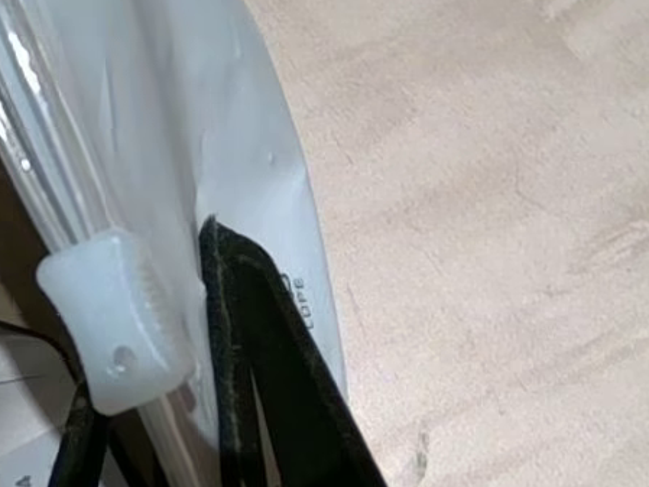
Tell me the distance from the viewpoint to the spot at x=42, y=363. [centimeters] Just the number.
72.4

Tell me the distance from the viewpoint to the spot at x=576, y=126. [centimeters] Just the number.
24.3

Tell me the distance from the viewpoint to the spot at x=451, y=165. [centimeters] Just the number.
23.6

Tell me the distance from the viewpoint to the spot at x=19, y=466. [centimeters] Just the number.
68.8

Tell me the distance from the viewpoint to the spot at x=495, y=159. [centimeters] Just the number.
23.8

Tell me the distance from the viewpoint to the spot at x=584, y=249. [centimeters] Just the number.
23.2

